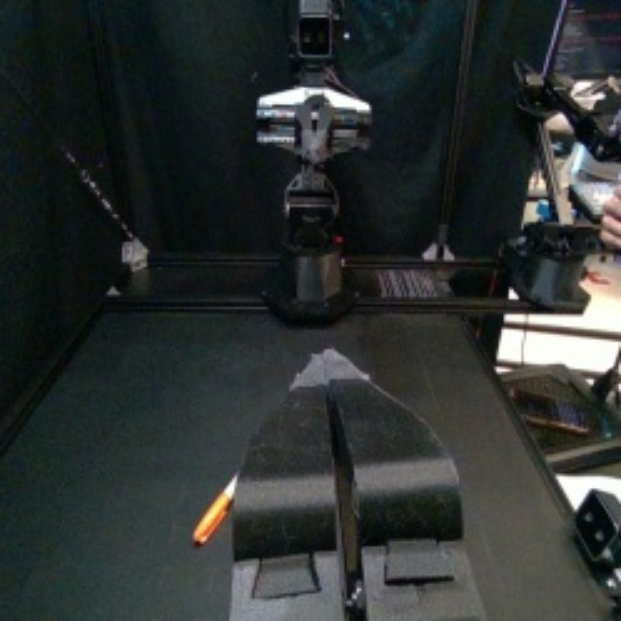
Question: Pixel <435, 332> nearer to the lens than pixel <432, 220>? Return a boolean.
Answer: true

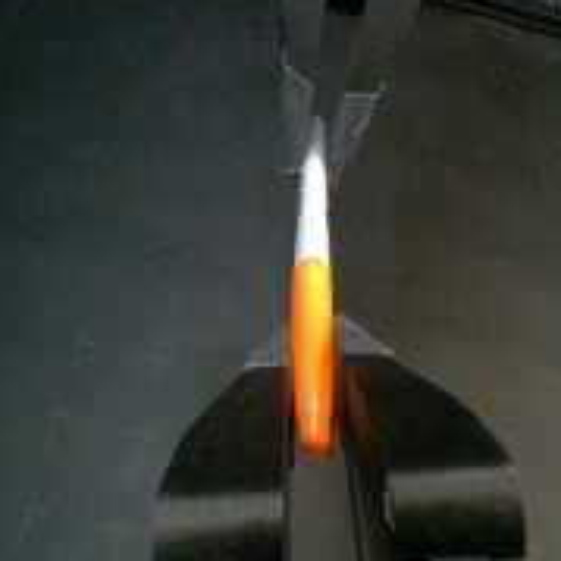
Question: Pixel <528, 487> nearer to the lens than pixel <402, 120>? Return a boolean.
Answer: true

